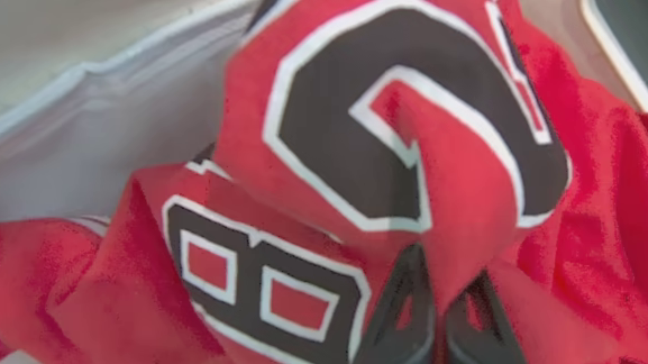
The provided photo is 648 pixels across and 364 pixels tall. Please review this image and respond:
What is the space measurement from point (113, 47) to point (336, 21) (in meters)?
0.064

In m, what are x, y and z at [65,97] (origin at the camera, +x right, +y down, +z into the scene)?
(-0.059, -0.019, 0.139)

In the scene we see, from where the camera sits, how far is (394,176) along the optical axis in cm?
9.8

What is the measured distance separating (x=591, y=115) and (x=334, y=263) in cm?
8.9

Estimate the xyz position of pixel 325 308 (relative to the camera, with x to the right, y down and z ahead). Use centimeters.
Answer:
(0.0, 2.6, 11.3)

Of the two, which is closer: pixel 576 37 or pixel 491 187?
pixel 491 187

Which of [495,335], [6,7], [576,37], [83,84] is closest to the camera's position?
[495,335]

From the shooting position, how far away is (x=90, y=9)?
0.412 ft

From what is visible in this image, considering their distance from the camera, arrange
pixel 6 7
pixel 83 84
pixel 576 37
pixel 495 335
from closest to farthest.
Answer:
pixel 495 335 → pixel 6 7 → pixel 83 84 → pixel 576 37

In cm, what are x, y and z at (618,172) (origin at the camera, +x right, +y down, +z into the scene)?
(8.5, -0.3, 14.8)

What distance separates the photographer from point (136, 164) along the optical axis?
6.60 inches

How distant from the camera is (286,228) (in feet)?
0.382

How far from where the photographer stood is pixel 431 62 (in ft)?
0.318

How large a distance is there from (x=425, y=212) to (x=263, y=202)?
3.6 centimetres

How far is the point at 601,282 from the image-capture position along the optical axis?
6.23 inches

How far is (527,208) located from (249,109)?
5.4 cm

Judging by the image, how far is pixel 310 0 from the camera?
0.104 meters

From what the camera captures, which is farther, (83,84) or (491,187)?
(83,84)

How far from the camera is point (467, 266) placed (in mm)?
89

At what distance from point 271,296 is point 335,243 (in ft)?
0.067

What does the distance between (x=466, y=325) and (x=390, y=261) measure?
0.024 metres

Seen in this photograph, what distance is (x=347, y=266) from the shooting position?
11.0 cm
